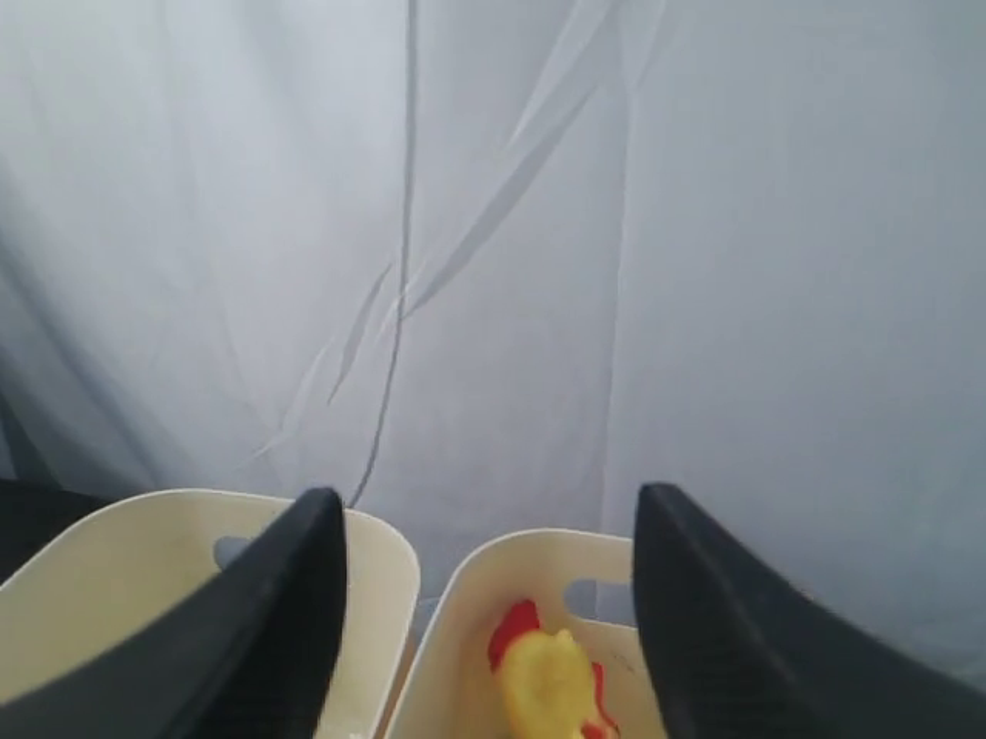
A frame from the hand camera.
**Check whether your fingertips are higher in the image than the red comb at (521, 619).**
yes

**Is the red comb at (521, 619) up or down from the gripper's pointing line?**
down

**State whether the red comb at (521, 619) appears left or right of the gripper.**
right

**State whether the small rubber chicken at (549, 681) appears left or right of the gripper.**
right

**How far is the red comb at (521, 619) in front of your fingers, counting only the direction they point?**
22.1 centimetres

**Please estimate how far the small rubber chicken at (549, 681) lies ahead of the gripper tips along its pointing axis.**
18.5 centimetres

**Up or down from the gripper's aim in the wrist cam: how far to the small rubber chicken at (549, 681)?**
21.1 centimetres down

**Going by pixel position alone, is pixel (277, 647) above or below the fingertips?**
below

